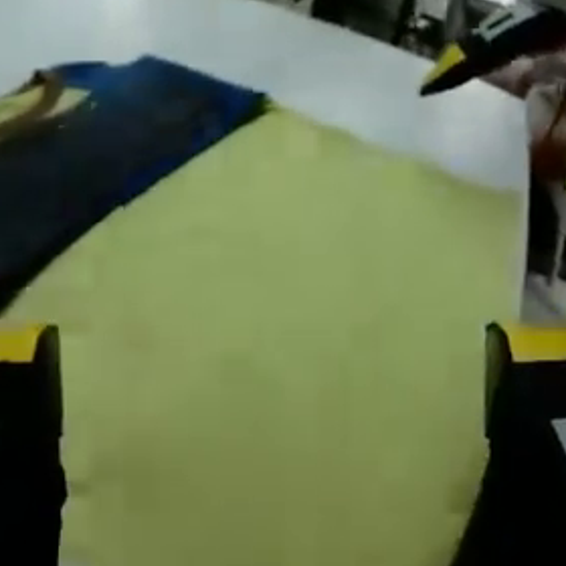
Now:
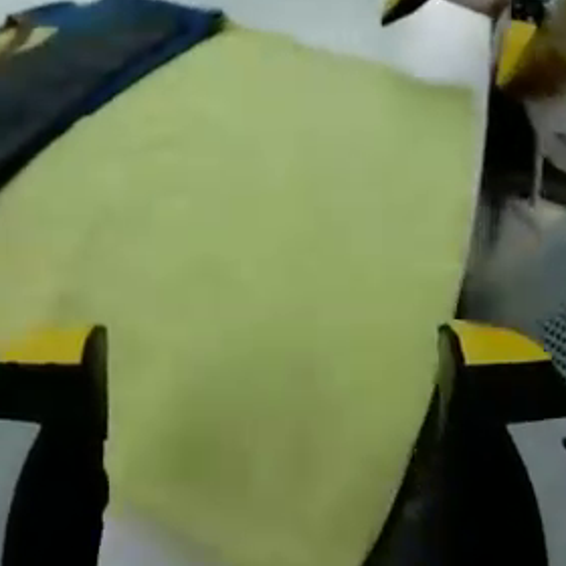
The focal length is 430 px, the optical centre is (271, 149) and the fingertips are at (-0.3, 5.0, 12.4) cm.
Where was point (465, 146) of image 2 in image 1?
[510, 253]
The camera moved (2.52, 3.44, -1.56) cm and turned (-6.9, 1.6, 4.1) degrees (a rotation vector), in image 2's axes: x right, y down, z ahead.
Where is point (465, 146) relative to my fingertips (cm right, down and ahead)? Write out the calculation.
Match in image 1: (510, 253)
Lens distortion: too large to triangulate
Depth by eye ≈ 29.1 cm
Right of the camera ≈ 14.2 cm
Down from the camera ≈ -0.2 cm
Offset = (right, down, depth) - fingertips = (14.2, -0.2, 29.1) - (-0.3, 5.0, 12.4) = (14.5, -5.2, 16.7) cm
Is that point where the fingertips would close? no
